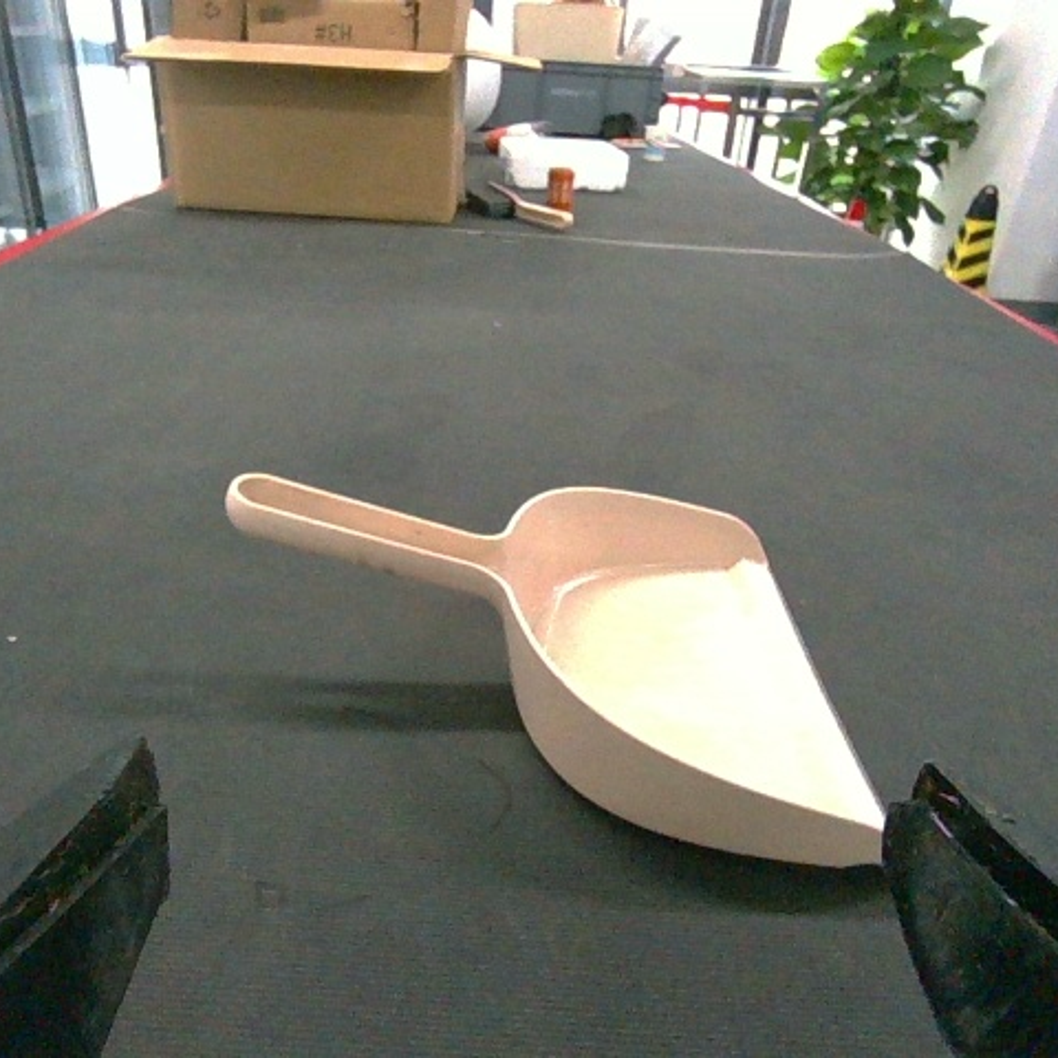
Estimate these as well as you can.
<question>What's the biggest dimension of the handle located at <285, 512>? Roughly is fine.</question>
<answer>roughly 117 mm</answer>
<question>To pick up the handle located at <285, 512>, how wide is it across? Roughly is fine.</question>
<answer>roughly 28 mm</answer>
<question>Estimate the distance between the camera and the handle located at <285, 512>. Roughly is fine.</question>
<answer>roughly 394 mm</answer>
